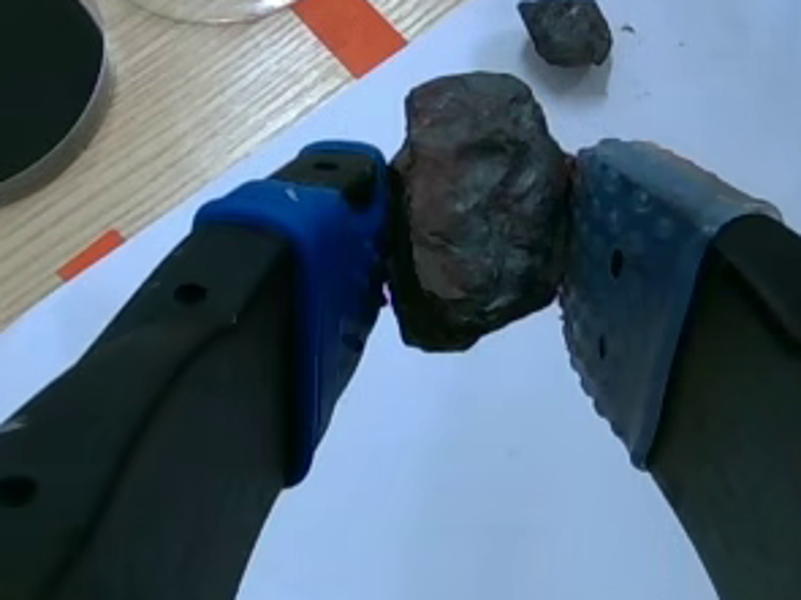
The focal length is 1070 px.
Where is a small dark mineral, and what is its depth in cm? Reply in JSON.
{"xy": [484, 175], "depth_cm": 13.8}
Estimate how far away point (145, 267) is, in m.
0.29
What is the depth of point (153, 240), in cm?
29.6
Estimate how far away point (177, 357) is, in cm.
9.4
